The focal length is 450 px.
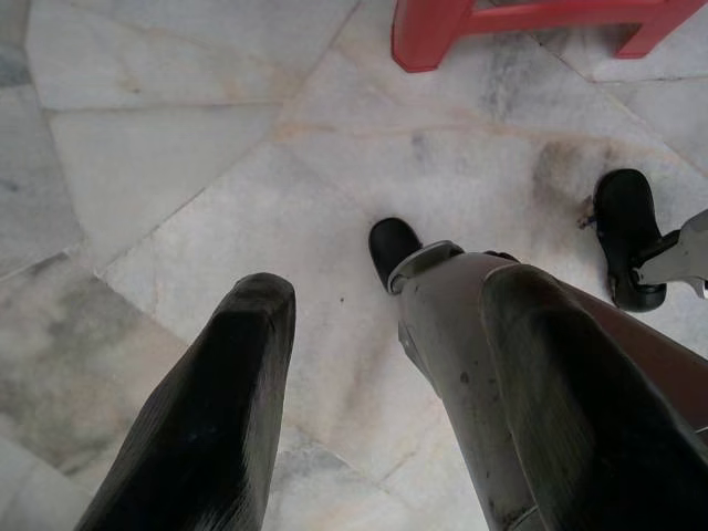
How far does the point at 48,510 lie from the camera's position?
2.323 ft

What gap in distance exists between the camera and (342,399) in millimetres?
658

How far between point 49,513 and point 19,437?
0.441 ft

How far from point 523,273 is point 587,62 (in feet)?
2.089

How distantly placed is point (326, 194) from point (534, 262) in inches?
12.15

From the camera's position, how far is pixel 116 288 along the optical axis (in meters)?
0.646

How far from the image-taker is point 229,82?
0.608m

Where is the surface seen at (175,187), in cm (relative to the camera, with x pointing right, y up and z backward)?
(-25.2, 10.2, -62.5)

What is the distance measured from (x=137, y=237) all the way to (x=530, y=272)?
64.3cm

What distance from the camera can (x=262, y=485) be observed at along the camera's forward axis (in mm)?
72

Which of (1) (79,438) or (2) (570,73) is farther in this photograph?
(1) (79,438)

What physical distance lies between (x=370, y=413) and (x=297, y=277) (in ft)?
0.744

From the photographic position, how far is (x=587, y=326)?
7.3 cm

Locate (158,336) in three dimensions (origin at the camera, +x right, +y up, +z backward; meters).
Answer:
(-0.288, -0.111, -0.654)

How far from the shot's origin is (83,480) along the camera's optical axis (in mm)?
696

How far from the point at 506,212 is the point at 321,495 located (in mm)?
502

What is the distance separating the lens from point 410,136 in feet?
2.016

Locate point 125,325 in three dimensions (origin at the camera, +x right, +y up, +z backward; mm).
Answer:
(-337, -95, -654)

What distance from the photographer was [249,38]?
600mm
